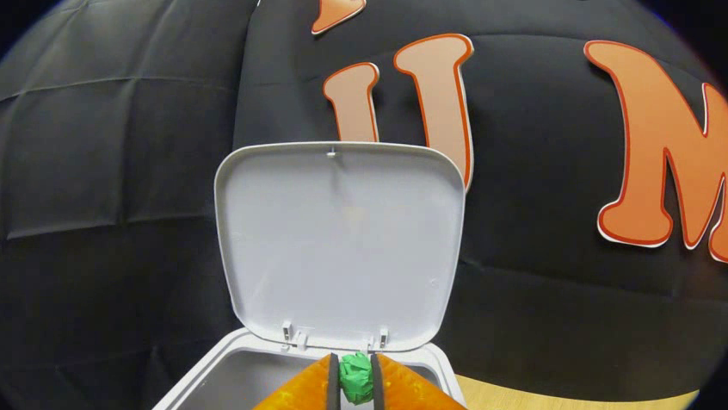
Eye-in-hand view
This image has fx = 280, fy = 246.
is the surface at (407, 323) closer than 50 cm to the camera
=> Yes.
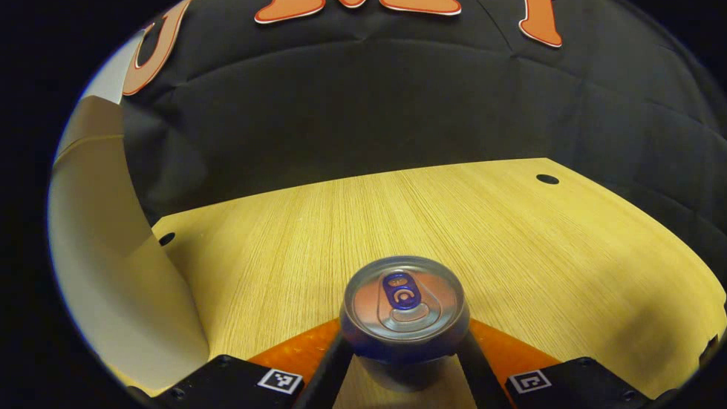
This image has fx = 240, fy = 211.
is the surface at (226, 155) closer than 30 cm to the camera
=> No.
